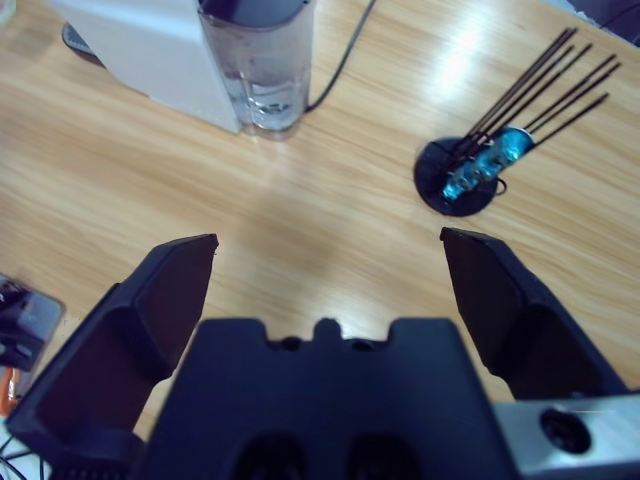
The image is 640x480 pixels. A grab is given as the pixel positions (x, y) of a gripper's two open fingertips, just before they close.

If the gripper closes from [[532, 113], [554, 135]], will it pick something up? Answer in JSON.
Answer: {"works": false, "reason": "blocked"}

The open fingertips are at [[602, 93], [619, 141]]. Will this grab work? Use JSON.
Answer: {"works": false, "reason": "misses"}

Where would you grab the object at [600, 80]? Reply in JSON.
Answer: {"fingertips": [[564, 93], [578, 110]]}

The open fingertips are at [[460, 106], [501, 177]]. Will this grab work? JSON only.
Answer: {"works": false, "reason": "off_balance"}

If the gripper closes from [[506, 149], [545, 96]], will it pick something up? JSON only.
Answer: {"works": false, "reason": "finger_hits_object"}

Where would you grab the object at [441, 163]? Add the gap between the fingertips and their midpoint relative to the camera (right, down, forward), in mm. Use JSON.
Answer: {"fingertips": [[506, 90], [548, 153]], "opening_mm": 79, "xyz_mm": [208, -137, 307]}

